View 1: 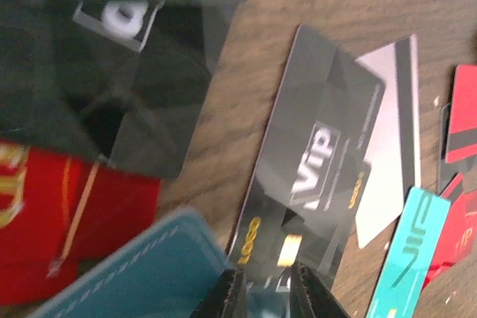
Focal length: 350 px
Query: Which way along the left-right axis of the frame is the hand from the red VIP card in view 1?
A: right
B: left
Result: B
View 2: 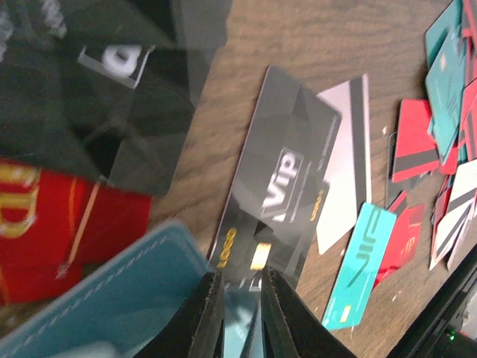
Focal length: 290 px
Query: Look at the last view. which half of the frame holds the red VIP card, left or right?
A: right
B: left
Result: A
